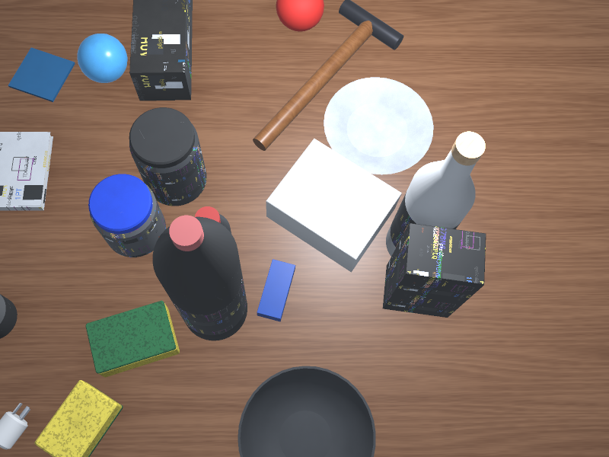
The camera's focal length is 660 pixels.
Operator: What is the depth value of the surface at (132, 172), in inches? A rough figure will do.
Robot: 38 in.
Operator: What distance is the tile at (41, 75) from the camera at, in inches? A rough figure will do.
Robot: 39 in.
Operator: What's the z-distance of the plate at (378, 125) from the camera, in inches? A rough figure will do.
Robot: 39 in.
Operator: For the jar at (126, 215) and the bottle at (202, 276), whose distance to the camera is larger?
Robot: The jar.
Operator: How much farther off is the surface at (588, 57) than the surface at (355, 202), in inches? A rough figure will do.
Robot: 7 in.
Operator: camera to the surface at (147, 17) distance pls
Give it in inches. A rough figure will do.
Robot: 38 in.
